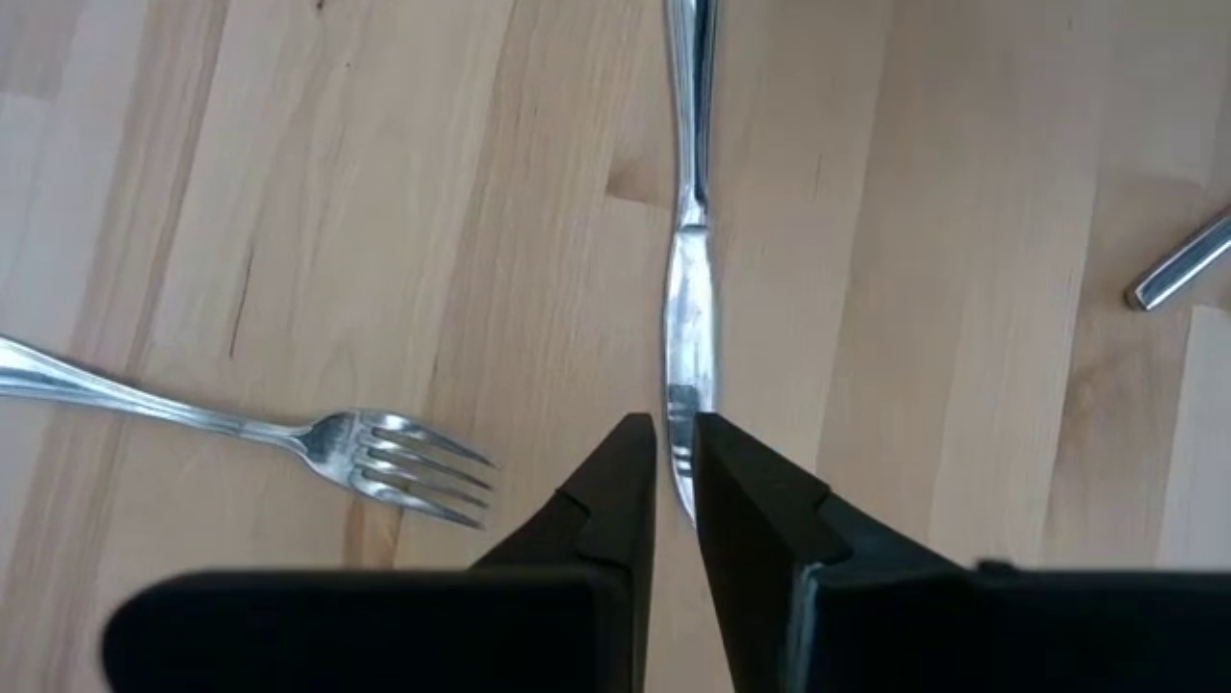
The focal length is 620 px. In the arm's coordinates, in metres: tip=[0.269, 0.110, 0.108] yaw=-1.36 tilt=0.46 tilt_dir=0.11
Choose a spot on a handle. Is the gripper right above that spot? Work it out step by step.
Handle: pixel (35, 376)
Where the gripper would land: (626, 427)
Offset right in the picture: about -0.194 m
Offset up in the picture: about 0.016 m
Picture right, in the arm's axes = (cos(yaw), sin(yaw)) = (cos(-1.36), sin(-1.36)) = (0.209, -0.978)
Picture up, in the arm's axes = (-sin(yaw), cos(yaw)) = (0.978, 0.209)
Move = offset right * picture right + offset up * picture up = -0.194 * (0.209, -0.978) + 0.016 * (0.978, 0.209) = (-0.025, 0.193) m
New position = tip + move = (0.269, 0.110) + (-0.025, 0.193) = (0.244, 0.303) m
Distance to move = sqrt((-0.025)^2 + 0.193^2) = 0.195 m
Lined up (within 0.02 m)? 0.195 >= 0.02, so no
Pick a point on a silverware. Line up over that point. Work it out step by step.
Silverware: pixel (689, 310)
Where the gripper would land: (626, 427)
Offset right in the picture: about 0.023 m
Offset up in the picture: about 0.041 m
Picture right, in the arm's axes = (cos(yaw), sin(yaw)) = (cos(-1.36), sin(-1.36)) = (0.209, -0.978)
Picture up, in the arm's axes = (-sin(yaw), cos(yaw)) = (0.978, 0.209)
Move = offset right * picture right + offset up * picture up = 0.023 * (0.209, -0.978) + 0.041 * (0.978, 0.209) = (0.045, -0.014) m
New position = tip + move = (0.269, 0.110) + (0.045, -0.014) = (0.314, 0.096) m
Distance to move = sqrt(0.045^2 + (-0.014)^2) = 0.047 m
Lined up already (within 0.02 m)? 0.047 >= 0.02, so no
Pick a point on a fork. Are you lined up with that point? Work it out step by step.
Fork: pixel (352, 445)
Where the gripper would land: (626, 427)
Offset right in the picture: about -0.092 m
Offset up in the picture: about -0.006 m
Picture right, in the arm's axes = (cos(yaw), sin(yaw)) = (cos(-1.36), sin(-1.36)) = (0.209, -0.978)
Picture up, in the arm's axes = (-sin(yaw), cos(yaw)) = (0.978, 0.209)
Move = offset right * picture right + offset up * picture up = -0.092 * (0.209, -0.978) + (-0.006) * (0.978, 0.209) = (-0.025, 0.089) m
New position = tip + move = (0.269, 0.110) + (-0.025, 0.089) = (0.244, 0.199) m
Distance to move = sqrt((-0.025)^2 + 0.089^2) = 0.092 m
Lined up (within 0.02 m)? 0.092 >= 0.02, so no
